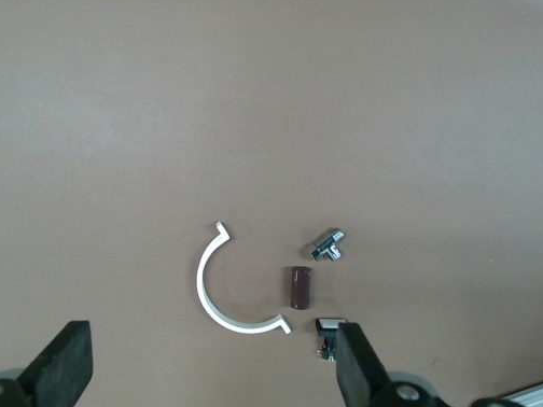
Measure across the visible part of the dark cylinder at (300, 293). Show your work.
True size ≈ 6.6 cm
Opposite edges: (299, 309), (302, 266)
Apparent size = √((302 − 299)² + (309 − 266)²) = 43 px
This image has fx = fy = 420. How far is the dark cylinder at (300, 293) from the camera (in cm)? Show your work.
Depth = focal length × true size ÷ apparent size = 420 × 6.6 ÷ 43 = 64.5 cm
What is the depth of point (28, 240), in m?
0.646
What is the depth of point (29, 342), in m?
0.654
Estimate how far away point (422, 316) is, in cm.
66.2
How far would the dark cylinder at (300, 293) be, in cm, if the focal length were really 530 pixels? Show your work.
Depth = focal length × true size ÷ apparent size = 530 × 6.6 ÷ 43 = 81.3 cm
